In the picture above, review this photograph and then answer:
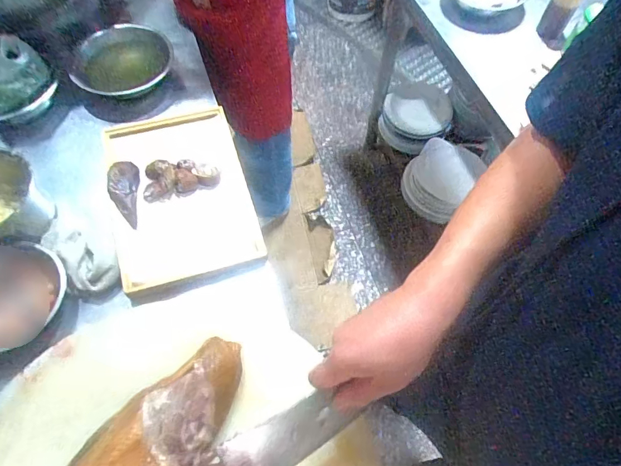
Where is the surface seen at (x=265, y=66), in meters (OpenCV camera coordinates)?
(-0.124, -0.456, 1.159)

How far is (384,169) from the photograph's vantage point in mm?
1483

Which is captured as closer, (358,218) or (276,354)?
(276,354)

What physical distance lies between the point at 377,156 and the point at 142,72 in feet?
2.552

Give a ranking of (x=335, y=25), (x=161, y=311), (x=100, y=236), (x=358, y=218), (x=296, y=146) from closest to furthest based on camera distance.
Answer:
(x=161, y=311) < (x=100, y=236) < (x=335, y=25) < (x=296, y=146) < (x=358, y=218)

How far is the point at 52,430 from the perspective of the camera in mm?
471

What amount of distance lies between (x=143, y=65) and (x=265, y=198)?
22.43 inches

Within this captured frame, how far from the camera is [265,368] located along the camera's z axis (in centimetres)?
52.5

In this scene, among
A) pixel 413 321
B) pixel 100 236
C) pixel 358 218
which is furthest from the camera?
pixel 358 218

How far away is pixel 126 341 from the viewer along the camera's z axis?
538 mm

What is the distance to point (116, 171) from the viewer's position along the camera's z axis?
722mm

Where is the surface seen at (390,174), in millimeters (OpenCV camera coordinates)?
(282, -207, 1493)

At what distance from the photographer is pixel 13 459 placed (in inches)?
17.81

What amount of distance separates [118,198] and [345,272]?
2.892 feet

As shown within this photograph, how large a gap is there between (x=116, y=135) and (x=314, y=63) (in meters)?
0.656

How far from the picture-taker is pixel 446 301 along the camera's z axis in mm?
385

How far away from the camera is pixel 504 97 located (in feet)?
4.035

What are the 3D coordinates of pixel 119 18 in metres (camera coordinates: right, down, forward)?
(-0.510, -0.572, 1.127)

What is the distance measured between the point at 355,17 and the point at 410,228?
719mm

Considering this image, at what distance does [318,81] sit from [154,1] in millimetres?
493

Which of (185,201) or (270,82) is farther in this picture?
(270,82)

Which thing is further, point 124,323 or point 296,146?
point 296,146

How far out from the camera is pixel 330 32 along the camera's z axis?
1.195m
